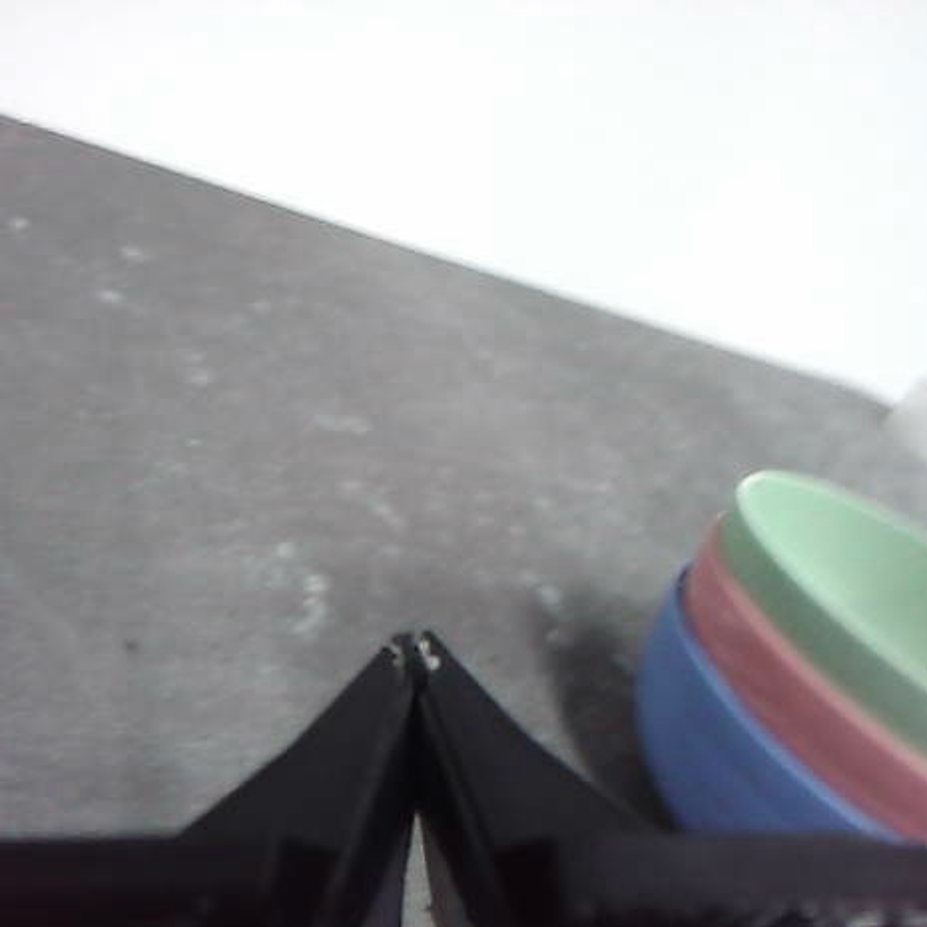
Prompt: left or right for the blue bowl at (724, 776)
Response: right

Prompt: Could you tell me how far to the left or right the green bowl at (892, 613) is from the fingers? (in millimetres) Just the number. Use signs: + is left.
Response: -193

Prompt: Should the hand be moved left or right to match up with the red bowl at (888, 778)?
Response: right

Prompt: What's the remaining forward stroke to the green bowl at (892, 613)? (in millimetres) Just the number.
Response: 211

Prompt: Would the red bowl at (888, 778) remain out ahead of the end effector after it moves 200 mm forward? (Y/N)
Response: N

